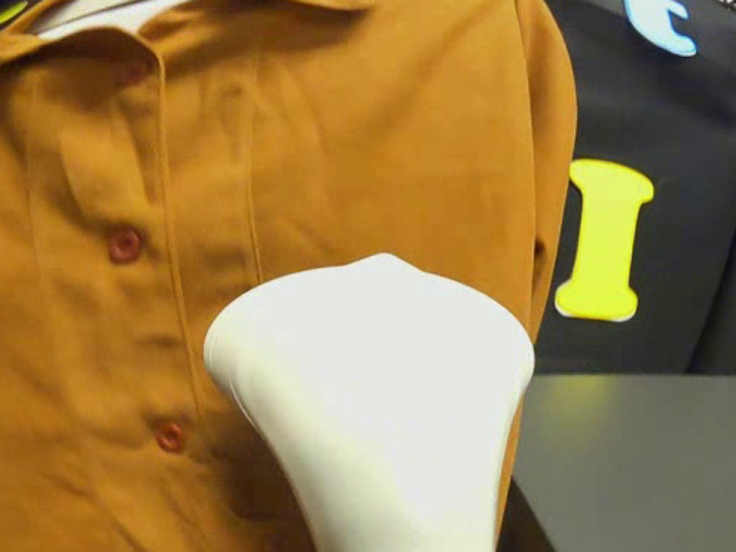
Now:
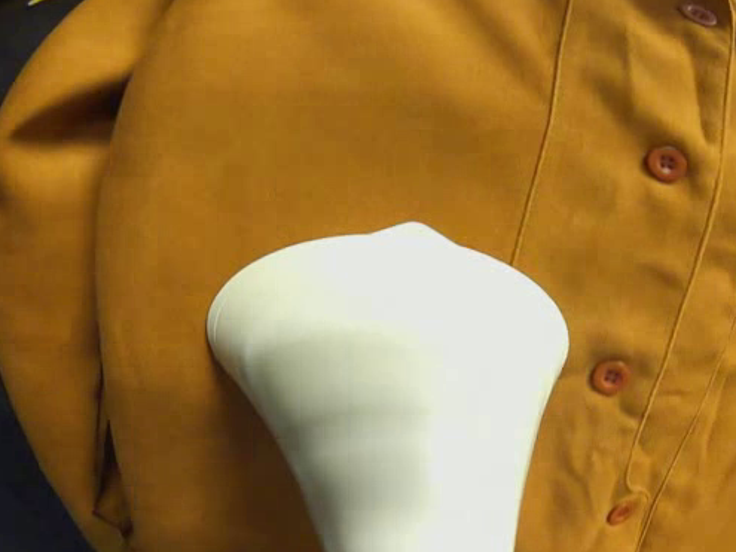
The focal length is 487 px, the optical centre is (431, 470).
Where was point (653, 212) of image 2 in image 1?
[124, 296]
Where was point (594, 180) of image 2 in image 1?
[75, 296]
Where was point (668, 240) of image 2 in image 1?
[146, 311]
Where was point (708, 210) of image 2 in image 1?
[170, 266]
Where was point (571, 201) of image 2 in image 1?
[67, 320]
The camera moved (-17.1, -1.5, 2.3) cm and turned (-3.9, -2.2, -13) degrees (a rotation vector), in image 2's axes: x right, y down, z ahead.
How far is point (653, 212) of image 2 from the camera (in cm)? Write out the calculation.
Same point in image 1: (124, 296)
Lens distortion: too large to triangulate
Depth: about 13.1 cm
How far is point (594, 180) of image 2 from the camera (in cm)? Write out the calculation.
Same point in image 1: (75, 296)
Lens distortion: too large to triangulate
Depth: about 12.5 cm
